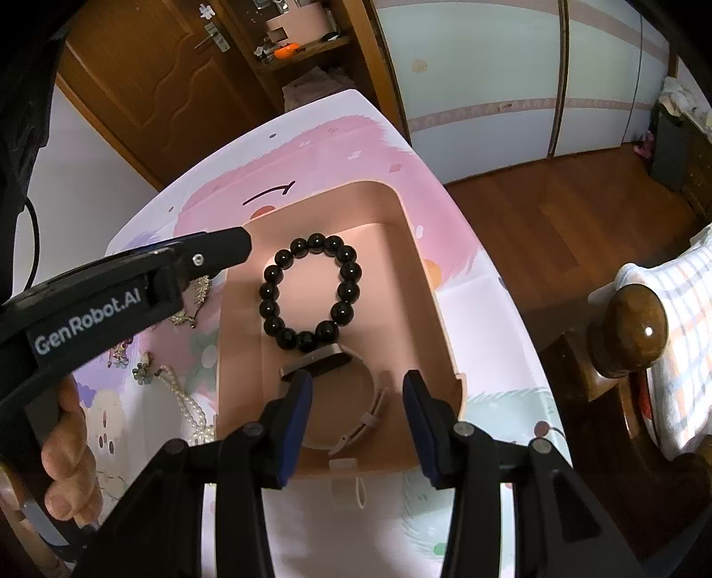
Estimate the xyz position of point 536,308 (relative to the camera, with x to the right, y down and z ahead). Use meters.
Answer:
(0.588, 0.007, 0.757)

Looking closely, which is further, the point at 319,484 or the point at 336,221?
the point at 336,221

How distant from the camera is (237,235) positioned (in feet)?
0.395

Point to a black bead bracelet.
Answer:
(312,291)

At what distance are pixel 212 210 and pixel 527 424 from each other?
39.2 centimetres

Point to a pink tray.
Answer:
[427, 320]

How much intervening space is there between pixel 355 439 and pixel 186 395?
0.546 ft

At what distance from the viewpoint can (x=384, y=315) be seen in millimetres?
177

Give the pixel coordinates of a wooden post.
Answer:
(632, 328)

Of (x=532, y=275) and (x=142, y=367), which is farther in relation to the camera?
(x=532, y=275)

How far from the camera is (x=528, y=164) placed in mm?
988

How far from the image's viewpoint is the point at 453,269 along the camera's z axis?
0.177 metres

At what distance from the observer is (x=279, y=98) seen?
1.019 metres

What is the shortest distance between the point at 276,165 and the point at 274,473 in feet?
1.119

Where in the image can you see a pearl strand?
(190, 408)

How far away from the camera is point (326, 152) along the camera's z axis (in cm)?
28.3

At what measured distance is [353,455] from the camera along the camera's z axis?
141mm

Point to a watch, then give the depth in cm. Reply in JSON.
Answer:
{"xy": [339, 391], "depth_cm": 16.3}

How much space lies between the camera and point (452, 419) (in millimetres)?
83

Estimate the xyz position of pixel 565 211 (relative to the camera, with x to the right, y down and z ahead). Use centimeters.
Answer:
(88.0, -40.0, 84.9)

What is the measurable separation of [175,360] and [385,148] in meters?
0.307

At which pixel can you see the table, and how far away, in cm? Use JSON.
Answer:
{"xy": [486, 311], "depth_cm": 15.8}

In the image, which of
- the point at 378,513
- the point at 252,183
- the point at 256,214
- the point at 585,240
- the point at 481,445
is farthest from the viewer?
the point at 585,240
